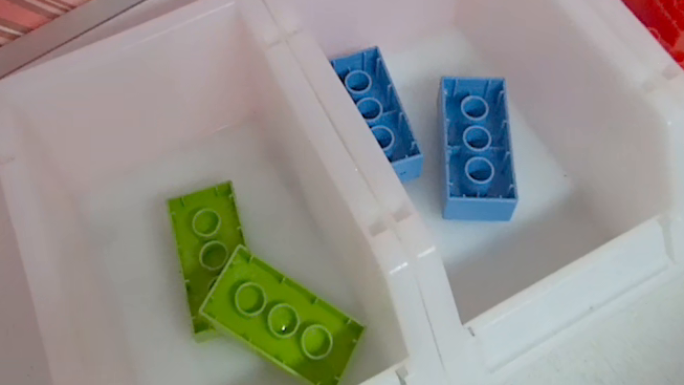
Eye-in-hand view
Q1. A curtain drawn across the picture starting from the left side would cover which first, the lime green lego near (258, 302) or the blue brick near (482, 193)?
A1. The lime green lego.

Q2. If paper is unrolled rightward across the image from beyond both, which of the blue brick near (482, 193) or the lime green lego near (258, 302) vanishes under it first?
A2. The lime green lego.

